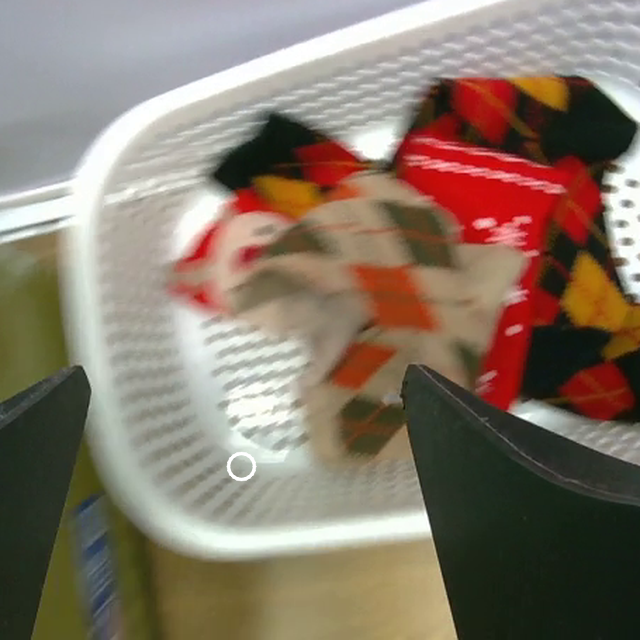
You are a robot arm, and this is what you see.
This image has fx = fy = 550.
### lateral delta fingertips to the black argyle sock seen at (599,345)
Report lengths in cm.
18.7 right

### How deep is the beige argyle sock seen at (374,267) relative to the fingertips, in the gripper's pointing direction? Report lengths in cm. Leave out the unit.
12.7

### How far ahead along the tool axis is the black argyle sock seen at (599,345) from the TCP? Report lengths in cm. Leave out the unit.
9.1

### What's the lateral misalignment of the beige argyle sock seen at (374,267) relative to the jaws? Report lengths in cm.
6.6 right

